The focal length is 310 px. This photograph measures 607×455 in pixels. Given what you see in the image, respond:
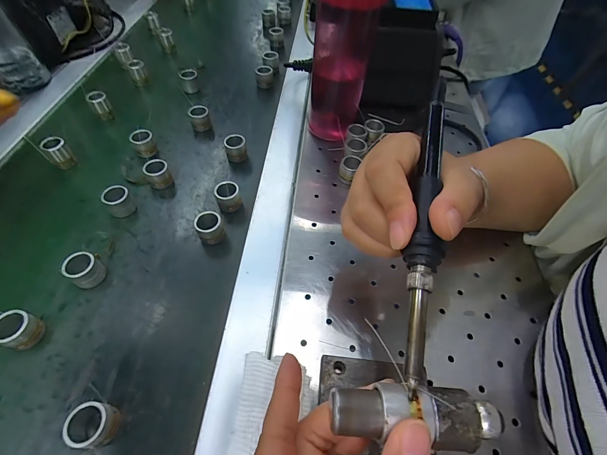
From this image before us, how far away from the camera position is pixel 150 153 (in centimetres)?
36.7

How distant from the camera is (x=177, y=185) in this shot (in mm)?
347

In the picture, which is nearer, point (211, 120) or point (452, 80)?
point (211, 120)

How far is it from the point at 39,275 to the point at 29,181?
0.138 m

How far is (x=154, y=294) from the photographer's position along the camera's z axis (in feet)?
0.877

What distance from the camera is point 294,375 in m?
0.172

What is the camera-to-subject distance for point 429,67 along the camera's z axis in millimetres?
391

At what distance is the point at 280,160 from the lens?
36.3cm

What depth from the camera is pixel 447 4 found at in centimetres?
64.6

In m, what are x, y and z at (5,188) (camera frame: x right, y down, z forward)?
(-0.326, -0.043, 0.336)

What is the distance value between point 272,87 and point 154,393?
420mm

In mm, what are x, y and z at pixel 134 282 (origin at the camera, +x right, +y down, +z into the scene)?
(-151, 49, 275)

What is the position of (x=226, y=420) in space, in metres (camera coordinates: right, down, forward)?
(-0.052, 0.132, 0.210)

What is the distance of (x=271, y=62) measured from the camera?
0.485 metres

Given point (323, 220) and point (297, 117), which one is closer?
point (323, 220)

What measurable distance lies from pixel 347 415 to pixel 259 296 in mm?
142

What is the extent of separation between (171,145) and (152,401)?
0.287 m

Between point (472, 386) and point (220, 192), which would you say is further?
point (220, 192)

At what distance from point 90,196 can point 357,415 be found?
34.4cm

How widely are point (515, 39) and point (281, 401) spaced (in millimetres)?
960

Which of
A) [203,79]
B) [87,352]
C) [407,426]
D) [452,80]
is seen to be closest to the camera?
[407,426]

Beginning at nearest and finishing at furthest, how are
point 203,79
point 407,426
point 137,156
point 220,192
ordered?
point 407,426, point 220,192, point 137,156, point 203,79

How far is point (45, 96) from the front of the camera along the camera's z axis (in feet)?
1.517
